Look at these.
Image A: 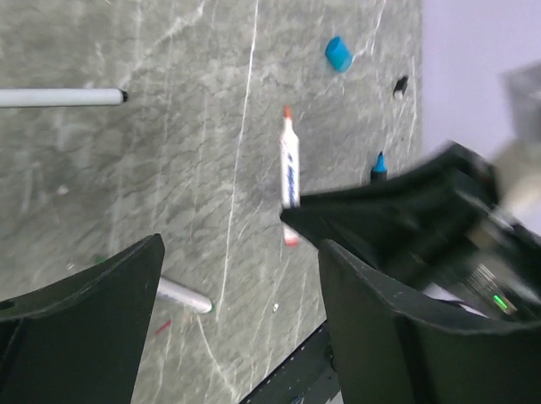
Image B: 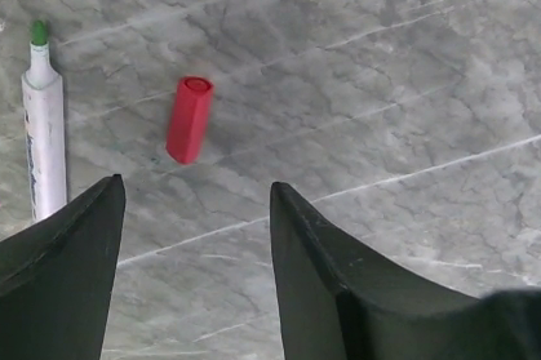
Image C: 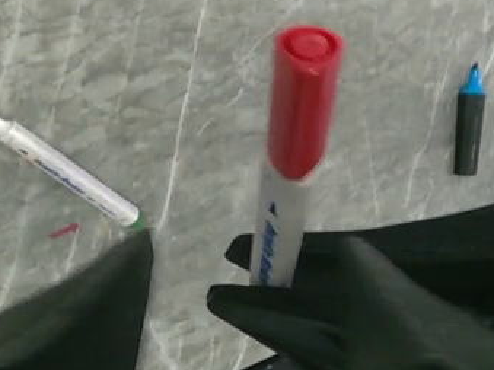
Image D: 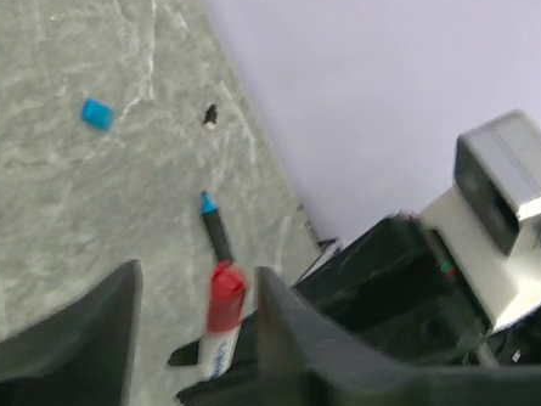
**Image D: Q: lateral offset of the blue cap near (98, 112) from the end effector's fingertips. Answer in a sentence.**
The side-to-side move that centers the gripper on the blue cap near (98, 112) is 5.0 inches left.

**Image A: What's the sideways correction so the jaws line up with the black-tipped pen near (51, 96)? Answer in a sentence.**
The left-right offset of the black-tipped pen near (51, 96) with respect to the end effector is 4.3 inches left.

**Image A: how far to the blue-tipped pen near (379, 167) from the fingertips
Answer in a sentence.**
Distance from the claw tips to the blue-tipped pen near (379, 167) is estimated at 15.3 inches.

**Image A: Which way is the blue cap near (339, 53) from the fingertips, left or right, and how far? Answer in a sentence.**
With respect to the gripper tips, the lateral displacement of the blue cap near (339, 53) is 3.8 inches right.

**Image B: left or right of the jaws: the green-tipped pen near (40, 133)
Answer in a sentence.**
To line up with the green-tipped pen near (40, 133), the gripper must shift left.

